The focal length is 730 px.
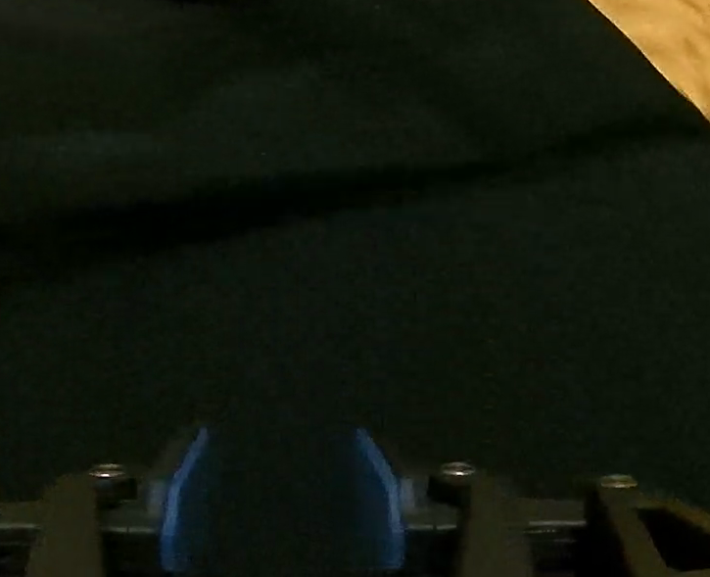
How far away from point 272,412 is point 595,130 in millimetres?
256

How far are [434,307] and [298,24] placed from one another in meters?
0.23

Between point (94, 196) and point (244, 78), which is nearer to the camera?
point (94, 196)

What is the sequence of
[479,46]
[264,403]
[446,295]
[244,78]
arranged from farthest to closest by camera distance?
[479,46] > [244,78] > [446,295] > [264,403]

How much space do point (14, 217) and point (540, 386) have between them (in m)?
0.22

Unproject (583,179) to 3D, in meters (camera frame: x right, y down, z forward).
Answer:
(0.117, -0.054, 0.356)

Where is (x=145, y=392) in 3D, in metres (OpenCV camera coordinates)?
(-0.071, 0.036, 0.239)

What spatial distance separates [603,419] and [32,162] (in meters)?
0.27

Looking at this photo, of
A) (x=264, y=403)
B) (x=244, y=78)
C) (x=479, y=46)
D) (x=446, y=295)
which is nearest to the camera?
(x=264, y=403)

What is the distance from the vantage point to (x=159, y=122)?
1.124ft

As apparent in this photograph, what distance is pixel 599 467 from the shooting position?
0.24 metres

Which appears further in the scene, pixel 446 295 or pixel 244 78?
pixel 244 78

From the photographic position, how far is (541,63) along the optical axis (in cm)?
43.0

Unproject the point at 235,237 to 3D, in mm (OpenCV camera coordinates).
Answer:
(-49, -21, 298)

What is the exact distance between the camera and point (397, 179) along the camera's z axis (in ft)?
1.11

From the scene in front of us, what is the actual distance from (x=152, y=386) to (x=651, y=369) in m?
0.19

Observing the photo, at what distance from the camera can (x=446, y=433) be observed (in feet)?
0.80

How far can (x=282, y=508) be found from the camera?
8.64 inches

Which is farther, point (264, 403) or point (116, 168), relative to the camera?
point (116, 168)

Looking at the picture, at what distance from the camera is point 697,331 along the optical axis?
0.29m

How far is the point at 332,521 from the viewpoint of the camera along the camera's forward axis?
0.22 m

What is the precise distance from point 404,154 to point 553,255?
3.52 inches

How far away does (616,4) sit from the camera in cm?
52.9
